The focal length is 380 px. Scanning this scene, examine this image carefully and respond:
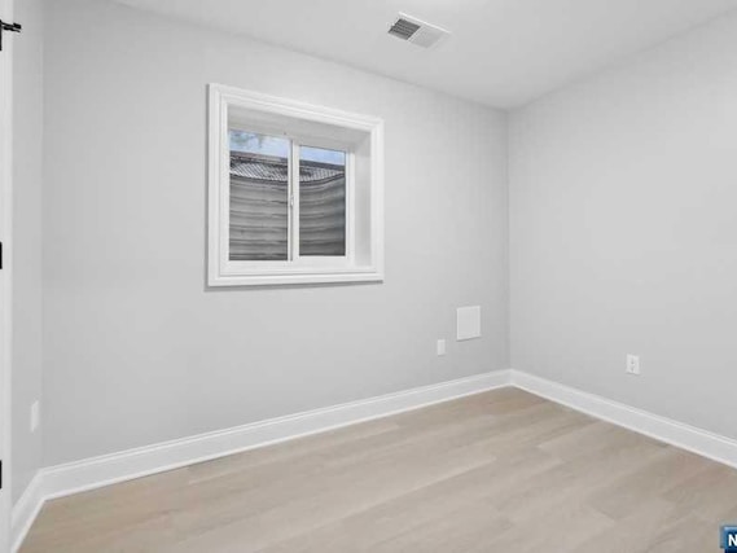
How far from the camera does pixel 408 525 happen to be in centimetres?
162

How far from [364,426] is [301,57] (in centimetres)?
251

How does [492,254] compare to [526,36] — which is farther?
[492,254]

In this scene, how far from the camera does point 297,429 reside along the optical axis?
2.45m

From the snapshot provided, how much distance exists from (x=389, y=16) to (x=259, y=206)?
139cm

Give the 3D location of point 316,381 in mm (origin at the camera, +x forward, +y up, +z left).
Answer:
(2528, -707, 350)

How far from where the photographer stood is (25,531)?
5.10ft

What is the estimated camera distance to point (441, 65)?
2.66m

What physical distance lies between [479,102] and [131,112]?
2649 mm

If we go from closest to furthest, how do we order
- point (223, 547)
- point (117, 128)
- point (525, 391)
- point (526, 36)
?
point (223, 547)
point (117, 128)
point (526, 36)
point (525, 391)

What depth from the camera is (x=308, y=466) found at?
6.87 ft

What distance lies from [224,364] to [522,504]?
68.0 inches

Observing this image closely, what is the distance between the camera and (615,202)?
2667 mm

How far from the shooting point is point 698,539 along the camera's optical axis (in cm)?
153

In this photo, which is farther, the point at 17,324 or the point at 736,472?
the point at 736,472

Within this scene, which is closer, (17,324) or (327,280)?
(17,324)

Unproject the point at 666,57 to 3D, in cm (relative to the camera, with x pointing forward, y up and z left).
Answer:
(238, 137, -187)

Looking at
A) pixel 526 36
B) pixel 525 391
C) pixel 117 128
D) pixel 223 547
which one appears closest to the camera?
pixel 223 547

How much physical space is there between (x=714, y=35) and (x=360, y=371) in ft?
9.64

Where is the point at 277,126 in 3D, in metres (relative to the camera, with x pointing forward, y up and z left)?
(2.54, 1.02, 0.62)

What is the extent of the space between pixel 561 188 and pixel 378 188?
1501mm

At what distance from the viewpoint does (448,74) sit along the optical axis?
279cm

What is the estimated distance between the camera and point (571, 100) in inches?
116
